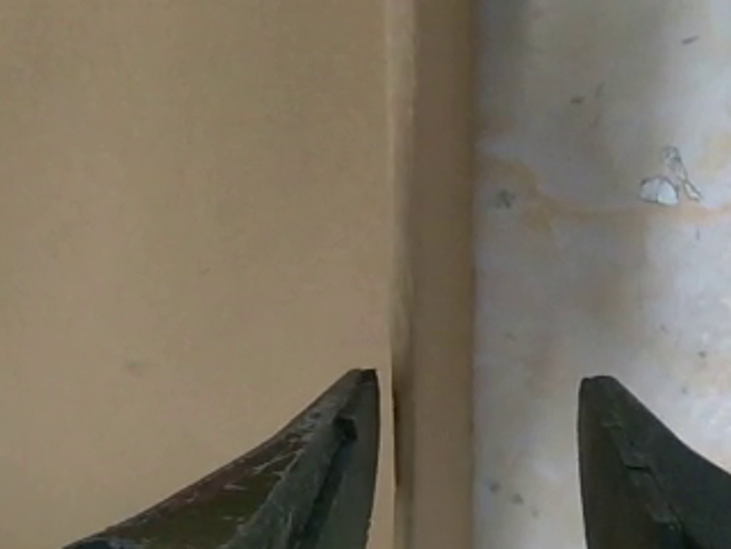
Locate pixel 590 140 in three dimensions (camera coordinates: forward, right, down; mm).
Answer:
(181, 47, -28)

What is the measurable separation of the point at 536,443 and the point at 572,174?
0.063 m

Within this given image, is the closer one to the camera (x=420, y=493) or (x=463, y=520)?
(x=420, y=493)

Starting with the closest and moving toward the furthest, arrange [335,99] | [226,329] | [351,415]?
[351,415] → [335,99] → [226,329]

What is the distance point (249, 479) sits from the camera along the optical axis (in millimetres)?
101

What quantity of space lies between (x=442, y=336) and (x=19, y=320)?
0.368 ft

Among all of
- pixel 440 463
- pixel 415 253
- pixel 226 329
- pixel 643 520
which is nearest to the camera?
pixel 643 520

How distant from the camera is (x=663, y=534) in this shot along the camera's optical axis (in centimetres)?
8.0

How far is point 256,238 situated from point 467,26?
6.7 centimetres

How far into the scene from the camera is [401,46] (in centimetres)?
13.8

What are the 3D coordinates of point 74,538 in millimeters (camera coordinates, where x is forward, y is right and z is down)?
(242, -75, 69)

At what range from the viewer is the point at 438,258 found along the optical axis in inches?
6.36

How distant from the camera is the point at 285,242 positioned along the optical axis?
0.203 m

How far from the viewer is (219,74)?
0.197m

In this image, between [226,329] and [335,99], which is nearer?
[335,99]

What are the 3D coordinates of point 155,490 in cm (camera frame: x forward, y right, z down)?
(23.0, -5.1, 5.4)

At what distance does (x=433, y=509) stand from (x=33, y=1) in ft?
0.453

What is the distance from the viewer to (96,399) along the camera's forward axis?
22.6 cm

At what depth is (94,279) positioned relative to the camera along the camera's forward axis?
0.713ft

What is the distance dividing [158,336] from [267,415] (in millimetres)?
32

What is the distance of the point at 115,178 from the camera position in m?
0.210

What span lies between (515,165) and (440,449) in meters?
0.061

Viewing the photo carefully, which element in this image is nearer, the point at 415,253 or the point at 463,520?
the point at 415,253
